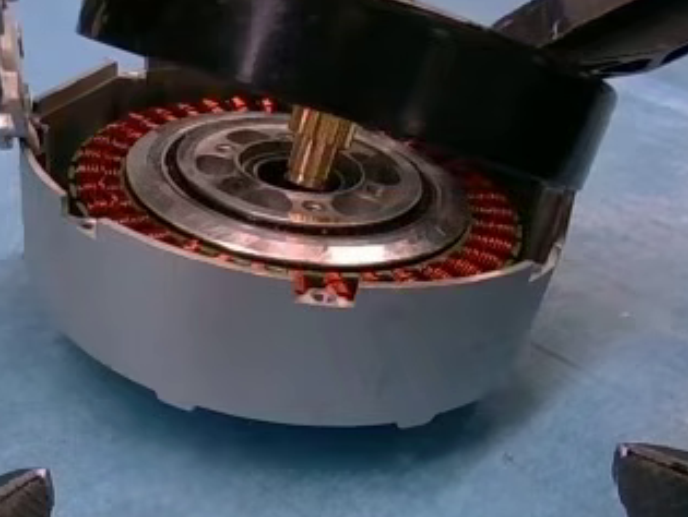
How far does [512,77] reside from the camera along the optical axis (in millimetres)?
106

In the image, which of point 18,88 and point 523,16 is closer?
point 18,88

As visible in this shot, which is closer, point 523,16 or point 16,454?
point 16,454

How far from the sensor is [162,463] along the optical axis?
4.87 inches

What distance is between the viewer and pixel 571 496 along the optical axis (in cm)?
13.3

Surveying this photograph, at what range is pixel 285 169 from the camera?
138mm

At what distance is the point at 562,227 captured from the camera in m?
0.14

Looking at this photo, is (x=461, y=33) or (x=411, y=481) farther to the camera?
(x=411, y=481)

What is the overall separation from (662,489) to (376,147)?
7.5 cm

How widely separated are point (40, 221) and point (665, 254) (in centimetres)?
14.7

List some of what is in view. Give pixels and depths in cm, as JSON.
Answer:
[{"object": "grey motor housing", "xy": [274, 334], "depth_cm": 11.1}]

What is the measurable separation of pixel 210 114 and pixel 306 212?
0.04 m

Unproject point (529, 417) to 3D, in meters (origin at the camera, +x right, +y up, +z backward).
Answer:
(0.031, -0.027, -0.148)

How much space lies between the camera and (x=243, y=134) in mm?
145

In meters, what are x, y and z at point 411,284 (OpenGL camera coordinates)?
(0.008, -0.004, -0.113)

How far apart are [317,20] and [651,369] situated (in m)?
0.10

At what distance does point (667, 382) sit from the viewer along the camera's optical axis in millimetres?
164

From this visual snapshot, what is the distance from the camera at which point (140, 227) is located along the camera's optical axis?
0.393 ft
